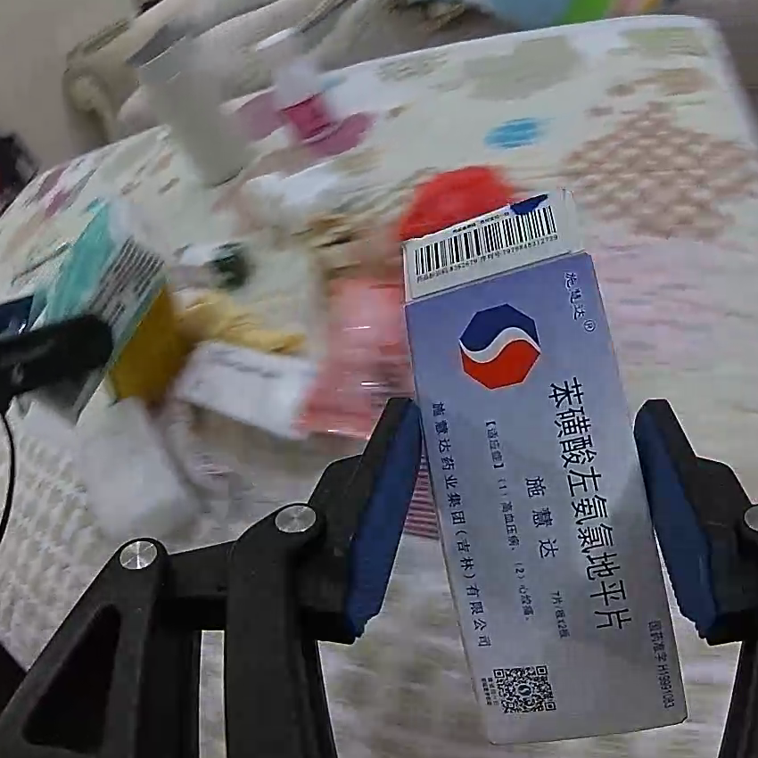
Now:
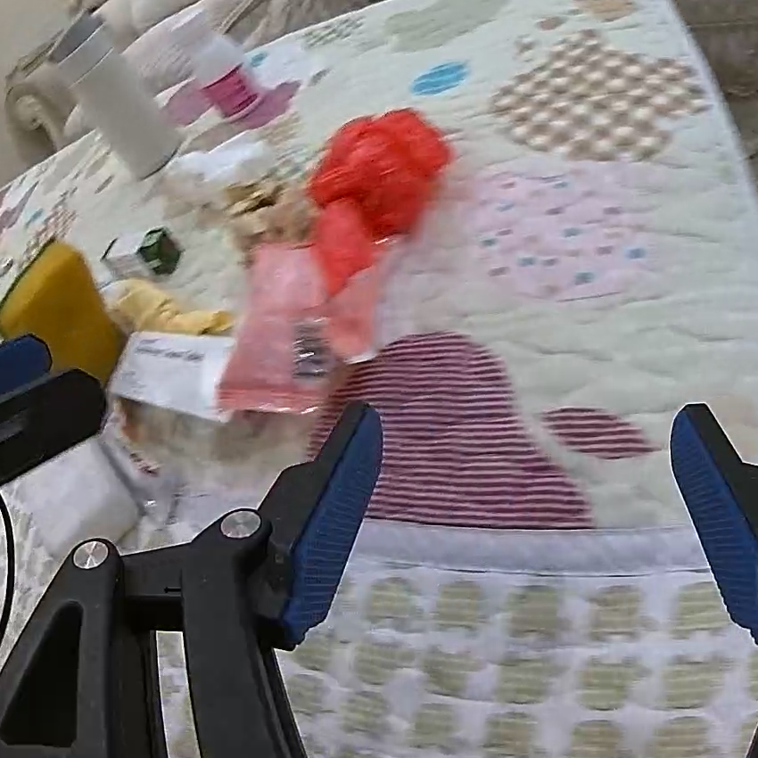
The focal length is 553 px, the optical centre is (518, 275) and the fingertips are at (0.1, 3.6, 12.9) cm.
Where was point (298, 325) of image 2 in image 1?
[378, 360]
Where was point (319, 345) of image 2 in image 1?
[396, 380]
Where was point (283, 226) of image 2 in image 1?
[364, 263]
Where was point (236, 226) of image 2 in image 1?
[319, 256]
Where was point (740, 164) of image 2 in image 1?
out of view
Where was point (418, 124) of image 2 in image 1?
[495, 183]
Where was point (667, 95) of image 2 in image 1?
[728, 178]
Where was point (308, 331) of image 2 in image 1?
[387, 366]
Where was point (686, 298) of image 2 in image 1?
[730, 372]
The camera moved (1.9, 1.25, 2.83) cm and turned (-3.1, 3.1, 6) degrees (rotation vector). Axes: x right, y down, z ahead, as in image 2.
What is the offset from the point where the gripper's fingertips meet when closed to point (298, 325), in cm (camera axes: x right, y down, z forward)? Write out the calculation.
In image 1: (378, 360)
Lens distortion: too large to triangulate
Estimated depth: about 22.3 cm
Right of the camera: about -9.4 cm
Down from the camera: about 2.1 cm
From the fingertips = (right, down, depth) - fingertips = (-9.4, 2.1, 22.3) - (0.1, 3.6, 12.9) = (-9.5, -1.5, 9.4) cm
Between the fingers? no
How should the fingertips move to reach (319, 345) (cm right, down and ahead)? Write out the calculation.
In image 1: (396, 380)
Lens distortion: too large to triangulate
Estimated depth: about 22.3 cm
Right of the camera: about -8.4 cm
Down from the camera: about 3.0 cm
From the fingertips = (right, down, depth) - fingertips = (-8.4, 3.0, 22.3) - (0.1, 3.6, 12.9) = (-8.5, -0.6, 9.4) cm
Between the fingers? no
